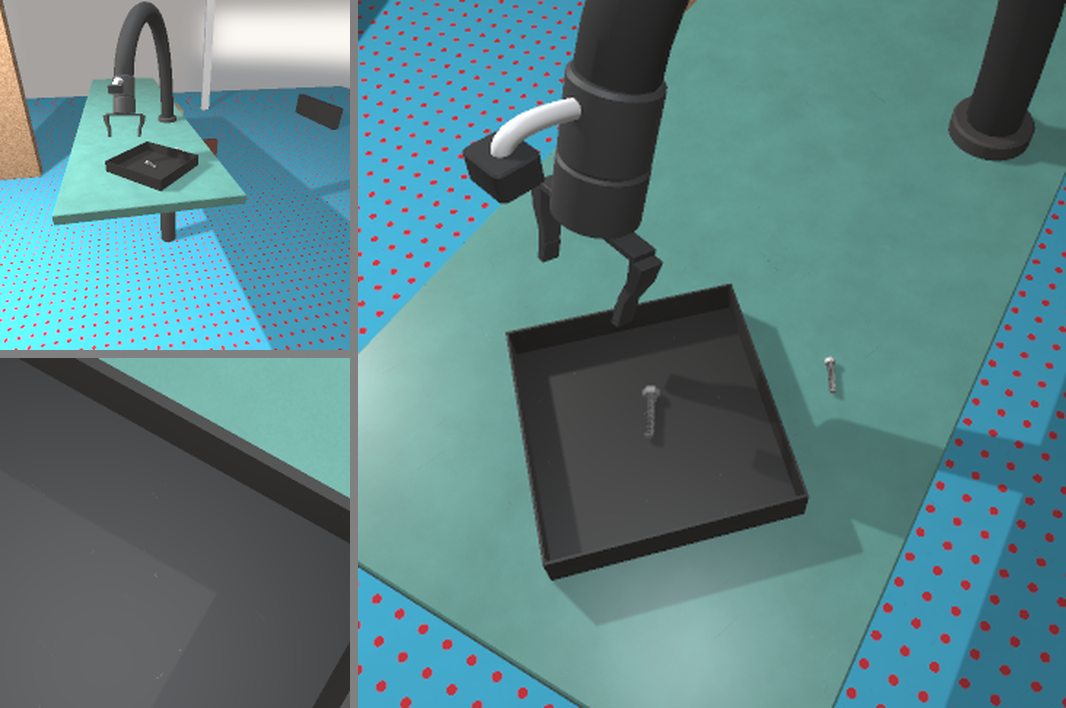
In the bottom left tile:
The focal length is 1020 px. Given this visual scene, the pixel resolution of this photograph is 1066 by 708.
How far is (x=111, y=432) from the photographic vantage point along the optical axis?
0.239m

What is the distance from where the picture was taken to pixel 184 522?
236mm

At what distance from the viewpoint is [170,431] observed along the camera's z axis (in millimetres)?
224

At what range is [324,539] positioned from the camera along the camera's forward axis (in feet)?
0.772

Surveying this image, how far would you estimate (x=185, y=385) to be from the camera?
0.243m

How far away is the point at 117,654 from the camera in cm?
23.3
